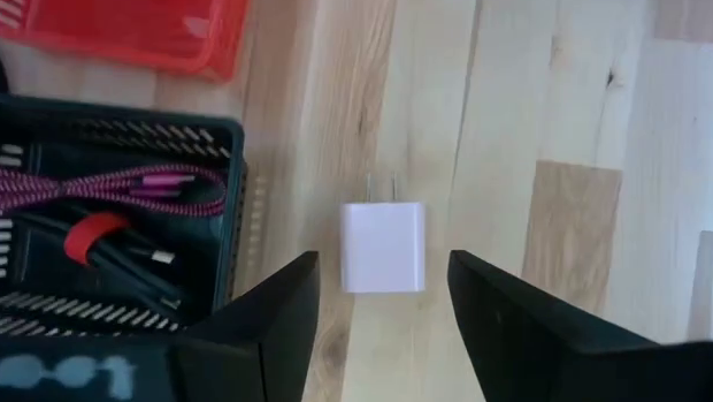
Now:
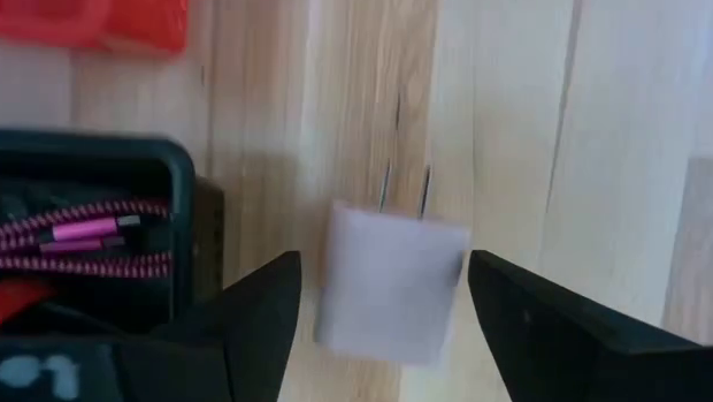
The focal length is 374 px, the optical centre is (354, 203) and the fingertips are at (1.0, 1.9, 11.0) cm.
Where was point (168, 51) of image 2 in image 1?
[222, 79]
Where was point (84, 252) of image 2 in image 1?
[155, 198]
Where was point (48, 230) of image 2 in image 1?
[139, 179]
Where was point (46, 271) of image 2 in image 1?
[132, 205]
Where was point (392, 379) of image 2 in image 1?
[350, 307]
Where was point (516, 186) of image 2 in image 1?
[433, 176]
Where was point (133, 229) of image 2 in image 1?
[190, 185]
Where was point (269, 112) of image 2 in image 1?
[280, 120]
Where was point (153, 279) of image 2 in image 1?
[205, 217]
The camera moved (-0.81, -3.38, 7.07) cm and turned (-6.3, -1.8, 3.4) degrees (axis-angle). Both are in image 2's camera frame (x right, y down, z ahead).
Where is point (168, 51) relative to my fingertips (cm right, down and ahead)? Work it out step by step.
Same point in image 1: (222, 79)
Lens distortion: small
With the camera's turn undone = (222, 79) rotated by (6.3, 1.8, -3.4) degrees = (221, 41)
Disparity in x = 221 - 168 = 53 px
Pixels from centre = 221 - 354 = -133 px
Depth = (focal length * move right - pixels from centre * move ahead) / disparity = (374 * (-0.81) - (-133) * 7.07) / 53 = (-302.94 - (-940.31)) / 53 = 637.37 / 53 = 12.0 cm
Right of the camera = (x - centre x) * depth / focal length = (168 - 354) * 12.0 / 374 = -6.0 cm
Down from the camera = (y - centre y) * depth / focal length = (51 - 203) * 12.0 / 374 = -4.9 cm
Offset = (right, down, depth) - fingertips = (-6.0, -4.9, 12.0) - (1.0, 1.9, 11.0) = (-7.0, -6.8, 1.0) cm
Would the fingertips close on that exact spot? no
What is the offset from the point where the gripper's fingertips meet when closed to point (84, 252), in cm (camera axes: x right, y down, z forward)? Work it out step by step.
Same point in image 1: (155, 198)
Lens distortion: small
With the camera's turn undone = (155, 198) rotated by (6.3, 1.8, -3.4) degrees = (168, 168)
Disparity in x = 168 - 84 = 84 px
Pixels from centre = 168 - 354 = -186 px
Depth = (focal length * move right - pixels from centre * move ahead) / disparity = (374 * (-0.81) - (-186) * 7.07) / 84 = (-302.94 - (-1315.02)) / 84 = 1012.08 / 84 = 12.0 cm
Right of the camera ~ -8.8 cm
Down from the camera ~ 1.6 cm
Offset = (right, down, depth) - fingertips = (-8.8, 1.6, 12.0) - (1.0, 1.9, 11.0) = (-9.8, -0.3, 1.0) cm
Would the fingertips close on that exact spot? no
